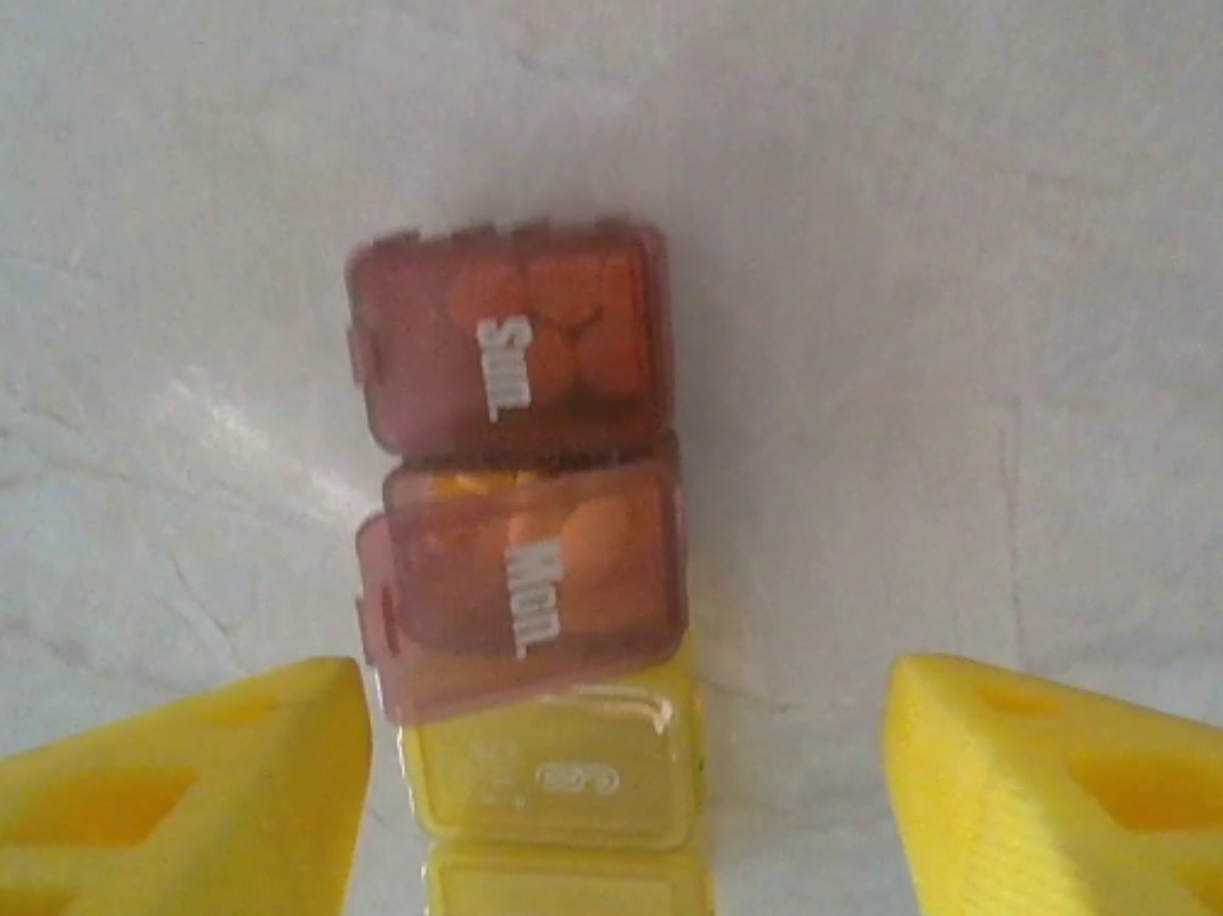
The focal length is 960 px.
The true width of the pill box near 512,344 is 2.9 centimeters.
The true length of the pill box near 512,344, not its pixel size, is 4.1 centimeters.
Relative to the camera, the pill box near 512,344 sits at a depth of 11.8 centimeters.
